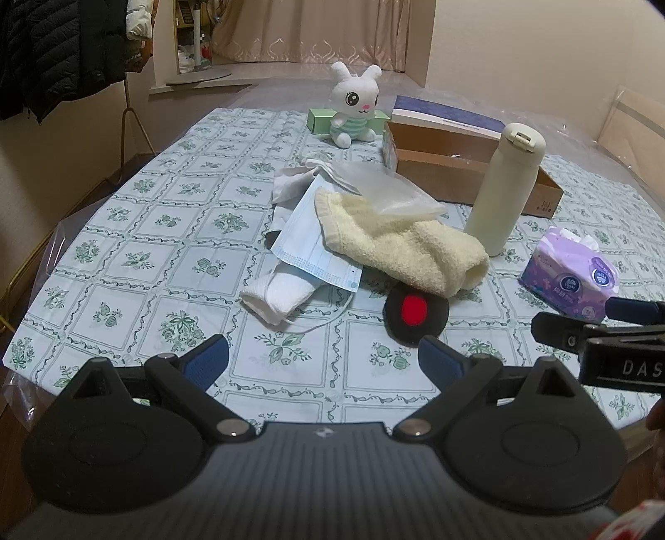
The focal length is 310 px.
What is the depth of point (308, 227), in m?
0.328
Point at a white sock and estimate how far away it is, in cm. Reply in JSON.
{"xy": [276, 297], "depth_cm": 27.6}
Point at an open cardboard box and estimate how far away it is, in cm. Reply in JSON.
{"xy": [474, 170], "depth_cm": 43.7}
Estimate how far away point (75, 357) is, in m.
0.231
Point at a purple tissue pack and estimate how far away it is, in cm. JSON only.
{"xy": [570, 276], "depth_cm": 28.6}
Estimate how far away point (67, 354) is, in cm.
23.0
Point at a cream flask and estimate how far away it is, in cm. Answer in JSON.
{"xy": [503, 187], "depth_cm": 32.9}
